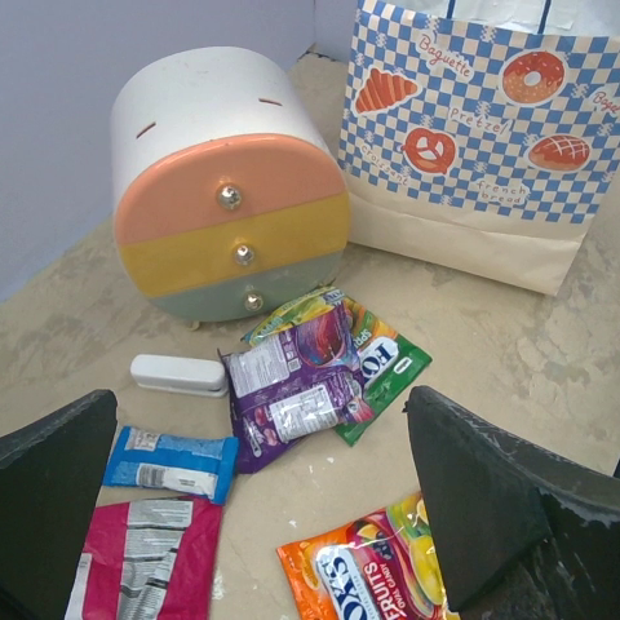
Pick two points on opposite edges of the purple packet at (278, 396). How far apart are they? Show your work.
Physical size ≈ 14.2 cm
Opposite edges: (232, 417), (358, 362)
Size in the image = √((358 − 232)² + (417 − 362)²) = 137 px
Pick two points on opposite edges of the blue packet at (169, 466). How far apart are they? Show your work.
Physical size ≈ 5.3 cm
Opposite edges: (166, 489), (175, 435)
Size in the image = √((175 − 166)² + (489 − 435)²) = 55 px
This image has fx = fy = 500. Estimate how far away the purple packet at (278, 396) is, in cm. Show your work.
Distance from the camera = focal length × physical size ÷ size in the image = 500 × 14.2 ÷ 137 = 51.8 cm
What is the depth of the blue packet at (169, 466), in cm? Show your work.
Distance from the camera = focal length × physical size ÷ size in the image = 500 × 5.3 ÷ 55 = 48.2 cm
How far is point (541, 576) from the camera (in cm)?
7.3
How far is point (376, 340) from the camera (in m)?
0.558
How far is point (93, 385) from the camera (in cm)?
57.9
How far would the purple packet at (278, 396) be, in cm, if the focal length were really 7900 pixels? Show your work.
Distance from the camera = focal length × physical size ÷ size in the image = 7900 × 14.2 ÷ 137 = 818.8 cm
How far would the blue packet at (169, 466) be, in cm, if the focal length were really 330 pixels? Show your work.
Distance from the camera = focal length × physical size ÷ size in the image = 330 × 5.3 ÷ 55 = 31.8 cm
